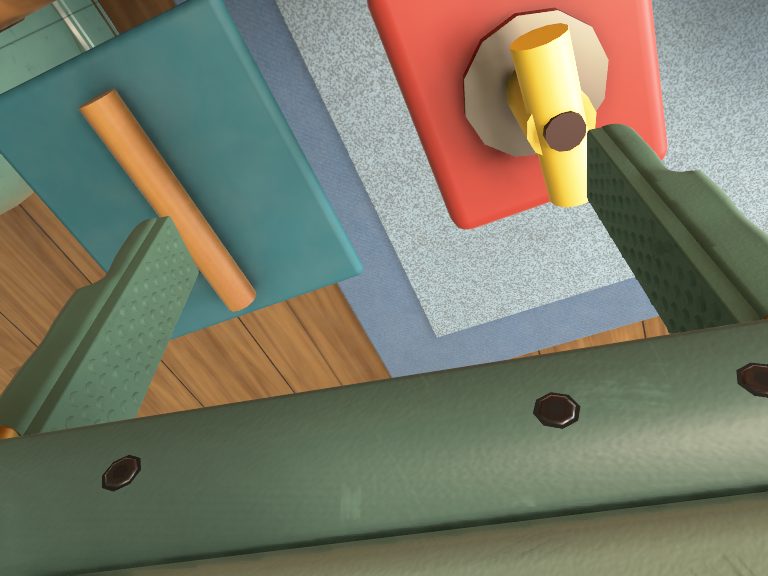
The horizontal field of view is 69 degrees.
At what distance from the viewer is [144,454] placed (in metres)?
0.07

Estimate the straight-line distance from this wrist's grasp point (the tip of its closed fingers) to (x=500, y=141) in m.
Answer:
0.15

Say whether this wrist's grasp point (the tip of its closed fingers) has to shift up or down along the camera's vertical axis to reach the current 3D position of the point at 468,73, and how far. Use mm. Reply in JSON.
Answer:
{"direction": "up", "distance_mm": 77}

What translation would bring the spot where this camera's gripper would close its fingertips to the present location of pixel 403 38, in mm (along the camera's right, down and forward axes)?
(11, -91, 102)

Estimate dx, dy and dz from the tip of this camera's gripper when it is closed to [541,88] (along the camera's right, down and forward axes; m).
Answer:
(0.061, -0.053, 0.059)

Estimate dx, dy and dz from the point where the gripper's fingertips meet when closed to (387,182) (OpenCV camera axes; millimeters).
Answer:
(10, -206, 1051)

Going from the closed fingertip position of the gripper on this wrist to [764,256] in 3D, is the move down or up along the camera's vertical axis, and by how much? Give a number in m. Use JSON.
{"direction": "down", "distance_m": 0.017}

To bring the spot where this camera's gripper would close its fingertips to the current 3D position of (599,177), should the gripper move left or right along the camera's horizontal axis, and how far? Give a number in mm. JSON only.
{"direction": "right", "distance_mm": 54}

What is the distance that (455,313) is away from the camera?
1425 millimetres

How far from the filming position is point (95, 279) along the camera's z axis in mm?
1382

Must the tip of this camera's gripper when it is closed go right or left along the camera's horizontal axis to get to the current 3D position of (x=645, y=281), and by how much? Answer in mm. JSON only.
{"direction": "right", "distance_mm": 55}

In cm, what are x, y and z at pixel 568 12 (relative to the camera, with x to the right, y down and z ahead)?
(8.2, -12.2, 24.7)

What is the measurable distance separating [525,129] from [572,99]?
22 millimetres

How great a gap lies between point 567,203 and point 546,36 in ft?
0.23

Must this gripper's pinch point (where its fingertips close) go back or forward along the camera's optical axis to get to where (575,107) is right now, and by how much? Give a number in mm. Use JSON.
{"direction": "forward", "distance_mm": 64}

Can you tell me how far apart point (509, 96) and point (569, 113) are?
0.157 feet

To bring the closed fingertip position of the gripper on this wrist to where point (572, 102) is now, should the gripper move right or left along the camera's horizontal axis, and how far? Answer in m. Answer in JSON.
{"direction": "right", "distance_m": 0.074}

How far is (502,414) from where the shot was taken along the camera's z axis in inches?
2.37

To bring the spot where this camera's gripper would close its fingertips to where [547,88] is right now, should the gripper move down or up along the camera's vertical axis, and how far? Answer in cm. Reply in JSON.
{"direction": "up", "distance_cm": 5.3}

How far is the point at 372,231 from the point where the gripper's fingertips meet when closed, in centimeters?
113.8
